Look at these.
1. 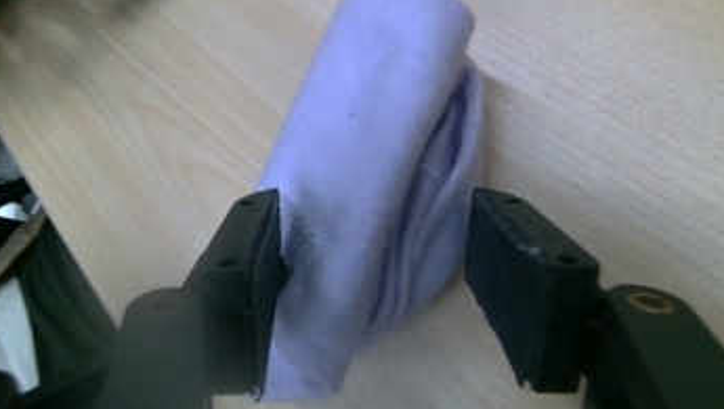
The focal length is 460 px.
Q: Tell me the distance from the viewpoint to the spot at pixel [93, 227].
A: Around 0.186 m.
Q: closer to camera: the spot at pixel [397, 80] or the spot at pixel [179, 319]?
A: The spot at pixel [179, 319] is in front.
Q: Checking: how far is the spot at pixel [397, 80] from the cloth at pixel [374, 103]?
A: roughly 0.007 m
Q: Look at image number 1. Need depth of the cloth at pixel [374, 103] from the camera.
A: Approximately 0.101 m.
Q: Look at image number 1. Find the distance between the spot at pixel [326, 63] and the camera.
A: Looks like 0.108 m.
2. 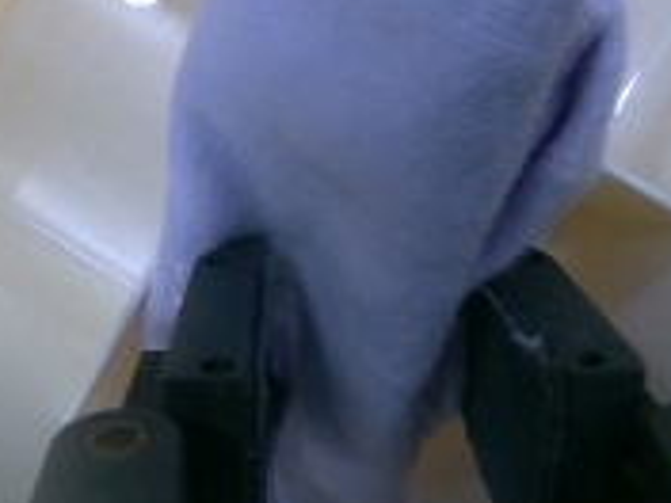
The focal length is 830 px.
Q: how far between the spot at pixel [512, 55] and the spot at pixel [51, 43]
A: Looks like 0.105 m.
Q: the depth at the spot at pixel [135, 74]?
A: The depth is 0.150 m.
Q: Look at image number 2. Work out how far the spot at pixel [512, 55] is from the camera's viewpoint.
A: Depth: 0.074 m.
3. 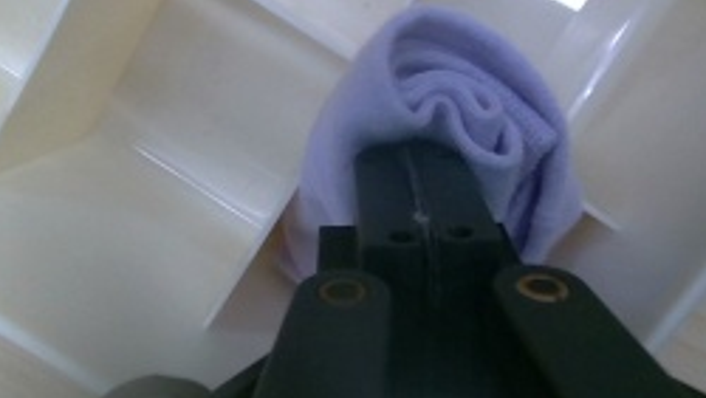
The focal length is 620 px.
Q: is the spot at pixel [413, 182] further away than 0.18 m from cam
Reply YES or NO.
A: NO
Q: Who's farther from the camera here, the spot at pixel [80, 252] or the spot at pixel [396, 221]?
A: That's the spot at pixel [80, 252].
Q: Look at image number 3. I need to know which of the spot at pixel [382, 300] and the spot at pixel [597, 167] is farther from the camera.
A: I'd go with the spot at pixel [597, 167].
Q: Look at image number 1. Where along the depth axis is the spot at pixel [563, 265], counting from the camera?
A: 0.067 m or so.
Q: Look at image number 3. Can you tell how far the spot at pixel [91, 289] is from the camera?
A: 0.118 m or so.
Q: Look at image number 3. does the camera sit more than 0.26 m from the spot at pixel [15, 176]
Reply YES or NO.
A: NO
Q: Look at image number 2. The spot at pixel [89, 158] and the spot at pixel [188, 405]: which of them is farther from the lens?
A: the spot at pixel [89, 158]
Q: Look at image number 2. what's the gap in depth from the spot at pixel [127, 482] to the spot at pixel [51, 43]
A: It's 0.088 m deeper.
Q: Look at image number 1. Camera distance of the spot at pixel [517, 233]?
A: About 0.077 m from the camera.
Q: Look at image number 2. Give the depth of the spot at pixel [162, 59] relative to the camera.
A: It's 0.149 m away.
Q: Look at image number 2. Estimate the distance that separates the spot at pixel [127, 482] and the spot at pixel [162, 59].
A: Estimated: 0.103 m.
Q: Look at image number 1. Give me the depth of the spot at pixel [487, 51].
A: It's about 0.119 m away.
